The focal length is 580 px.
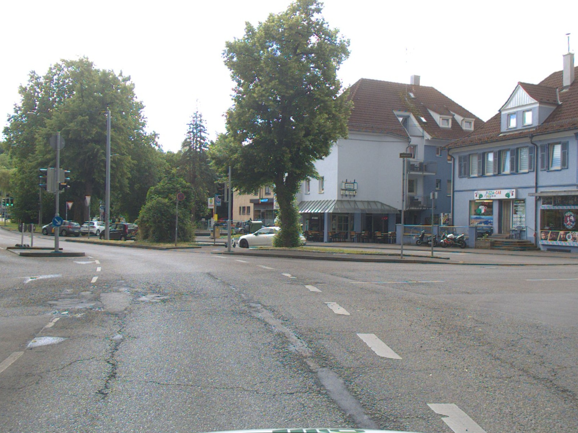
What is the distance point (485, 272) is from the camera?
64.1 feet

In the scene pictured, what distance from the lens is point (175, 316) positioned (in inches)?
366

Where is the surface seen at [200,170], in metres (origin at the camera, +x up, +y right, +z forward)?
(5.53, -11.14, 73.07)

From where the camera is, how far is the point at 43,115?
74285mm

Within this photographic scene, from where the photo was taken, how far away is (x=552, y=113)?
1533 inches

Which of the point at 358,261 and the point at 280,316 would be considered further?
the point at 358,261

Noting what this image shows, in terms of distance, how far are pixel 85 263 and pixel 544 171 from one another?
29.8m

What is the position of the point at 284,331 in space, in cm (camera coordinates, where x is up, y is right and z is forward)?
(-153, -6, 815)

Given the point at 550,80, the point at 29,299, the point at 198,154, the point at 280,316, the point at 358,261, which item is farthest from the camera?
the point at 198,154

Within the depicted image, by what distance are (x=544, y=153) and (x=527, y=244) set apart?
5730 millimetres

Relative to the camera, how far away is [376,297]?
1183 centimetres

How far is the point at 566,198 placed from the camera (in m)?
36.2

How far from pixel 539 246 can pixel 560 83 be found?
39.3ft

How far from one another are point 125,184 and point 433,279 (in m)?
57.8

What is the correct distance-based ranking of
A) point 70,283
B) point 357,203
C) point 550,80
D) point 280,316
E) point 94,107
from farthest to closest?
point 94,107 > point 357,203 > point 550,80 > point 70,283 > point 280,316

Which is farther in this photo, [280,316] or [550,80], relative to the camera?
[550,80]

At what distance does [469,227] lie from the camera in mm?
39457

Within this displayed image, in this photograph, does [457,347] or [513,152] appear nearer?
[457,347]

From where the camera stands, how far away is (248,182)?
30.1 metres

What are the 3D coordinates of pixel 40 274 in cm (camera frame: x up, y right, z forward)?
(-154, -696, 1631)

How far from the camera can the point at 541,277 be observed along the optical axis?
18.0m

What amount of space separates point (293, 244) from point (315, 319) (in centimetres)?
2135

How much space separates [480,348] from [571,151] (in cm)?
3266
